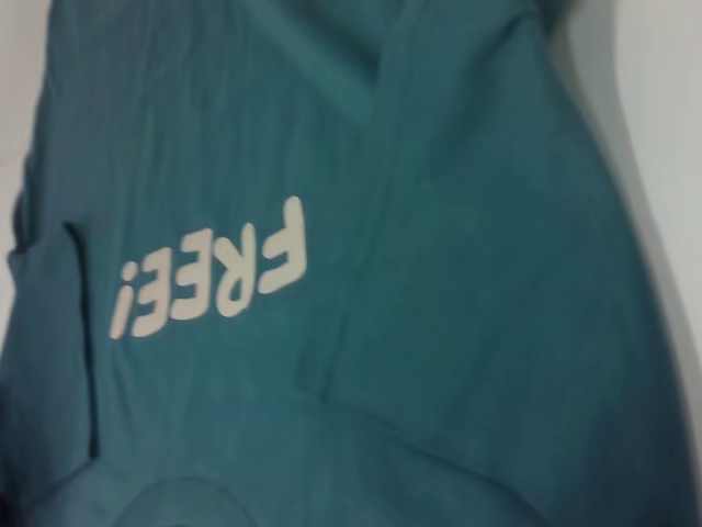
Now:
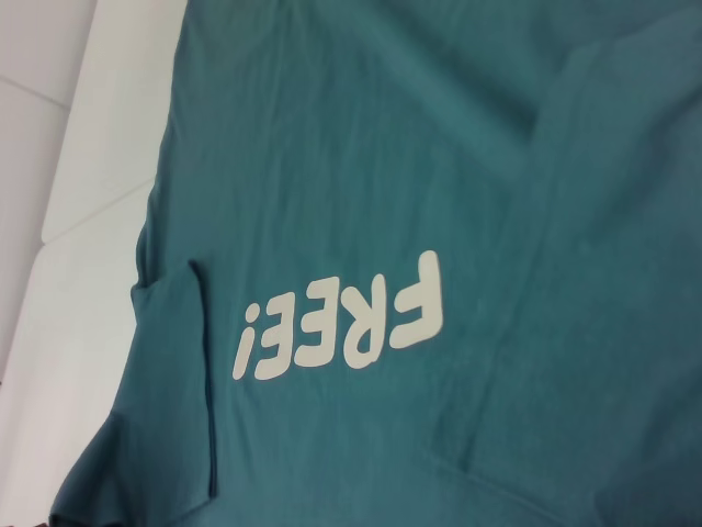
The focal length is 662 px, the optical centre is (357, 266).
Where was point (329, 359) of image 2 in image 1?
[203, 310]
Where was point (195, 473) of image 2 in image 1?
[76, 435]
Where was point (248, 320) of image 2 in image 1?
[125, 278]
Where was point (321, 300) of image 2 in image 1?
[195, 253]
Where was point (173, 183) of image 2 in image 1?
[49, 146]
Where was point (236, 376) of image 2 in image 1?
[114, 335]
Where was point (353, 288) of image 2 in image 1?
[225, 238]
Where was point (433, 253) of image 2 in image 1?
[297, 198]
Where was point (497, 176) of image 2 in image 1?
[353, 119]
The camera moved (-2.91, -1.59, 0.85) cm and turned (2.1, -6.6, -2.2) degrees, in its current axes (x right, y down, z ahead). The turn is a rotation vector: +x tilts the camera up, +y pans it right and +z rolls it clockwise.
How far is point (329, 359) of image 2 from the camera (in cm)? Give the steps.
Same point in image 1: (203, 310)
Lens distortion: small
Corrected for the turn = (203, 310) rotated by (-2.1, 6.6, 2.2) degrees = (279, 329)
Shift in x = 279 - 329 = -50 px
Pixels from centre = 279 - 357 = -78 px
Depth = (focal length * move right - pixels from centre * move ahead) / shift = (662 * (-2.91) - (-78) * 0.85) / (-50) = (-1926.42 - (-66.3)) / (-50) = -1860.12 / (-50) = 37.2 cm
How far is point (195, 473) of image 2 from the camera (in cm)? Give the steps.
Same point in image 1: (76, 435)
Lens distortion: small
Corrected for the turn = (76, 435) rotated by (-2.1, 6.6, 2.2) degrees = (154, 444)
Shift in x = 154 - 195 = -41 px
Pixels from centre = 154 - 357 = -203 px
Depth = (focal length * move right - pixels from centre * move ahead) / shift = (662 * (-2.91) - (-203) * 0.85) / (-41) = (-1926.42 - (-172.55)) / (-41) = -1753.87 / (-41) = 42.8 cm
